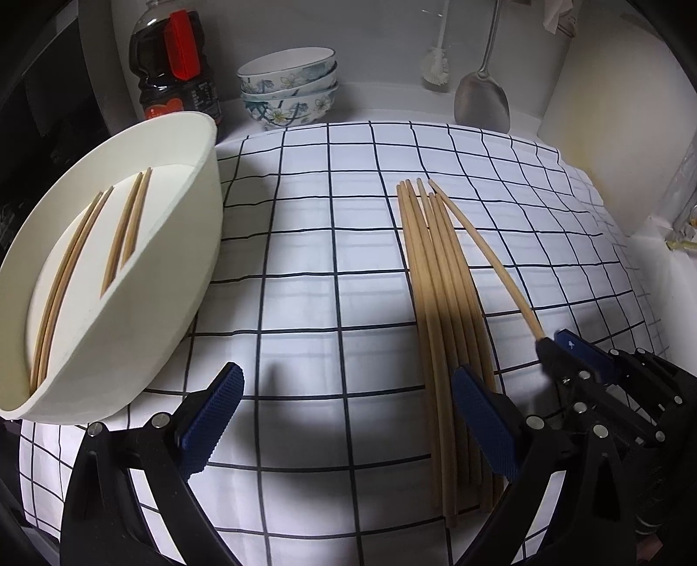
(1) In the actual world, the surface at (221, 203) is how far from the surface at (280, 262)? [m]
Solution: That's roughly 0.060 m.
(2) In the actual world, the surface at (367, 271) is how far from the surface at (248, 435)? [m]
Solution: That's roughly 0.123 m.
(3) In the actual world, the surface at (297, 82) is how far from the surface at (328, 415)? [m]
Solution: That's roughly 0.290 m.
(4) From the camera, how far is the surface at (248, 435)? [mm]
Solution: Its depth is about 118 mm.
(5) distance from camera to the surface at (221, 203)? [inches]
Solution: Roughly 6.4 in from the viewpoint.
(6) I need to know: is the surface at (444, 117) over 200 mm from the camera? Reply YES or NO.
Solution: YES
